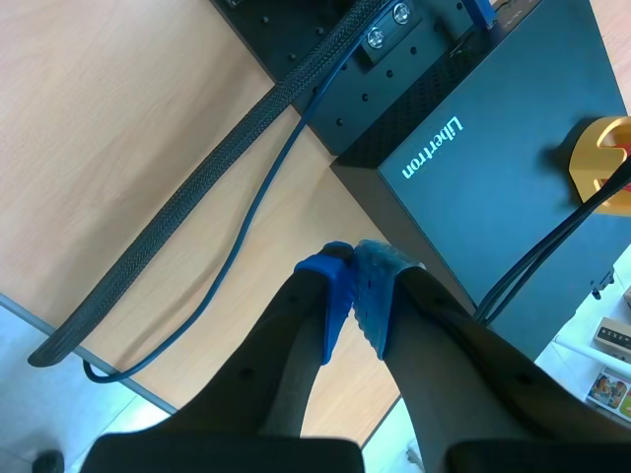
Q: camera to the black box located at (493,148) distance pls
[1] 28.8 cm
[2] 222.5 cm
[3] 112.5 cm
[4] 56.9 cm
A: 1
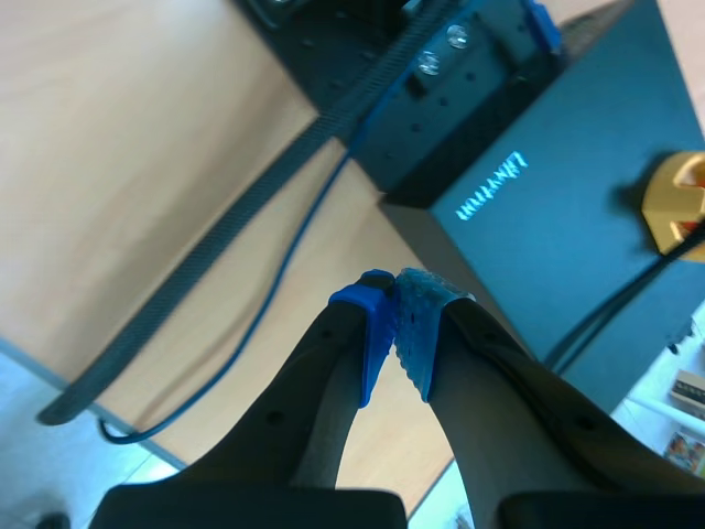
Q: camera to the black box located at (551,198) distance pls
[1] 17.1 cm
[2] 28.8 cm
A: 2
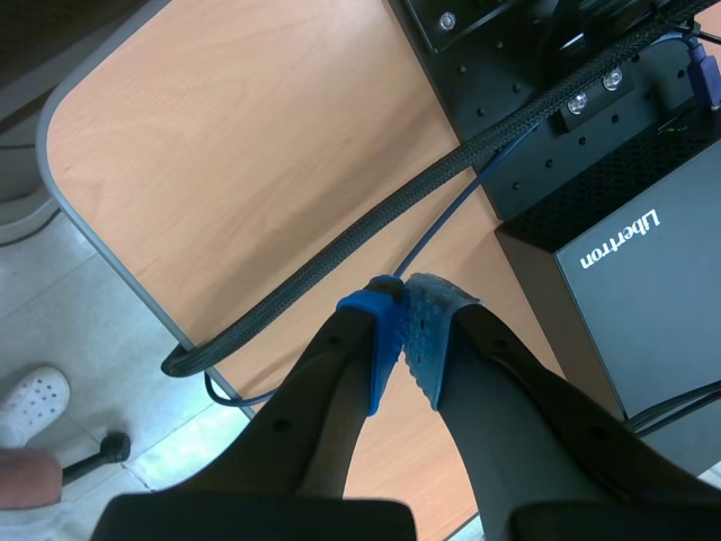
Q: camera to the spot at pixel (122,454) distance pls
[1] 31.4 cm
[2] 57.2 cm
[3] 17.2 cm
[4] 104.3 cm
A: 4
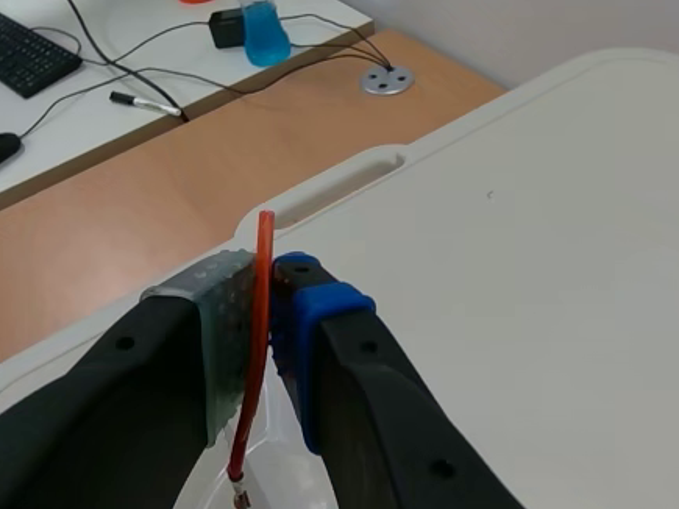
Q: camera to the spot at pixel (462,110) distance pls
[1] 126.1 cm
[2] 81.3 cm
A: 2
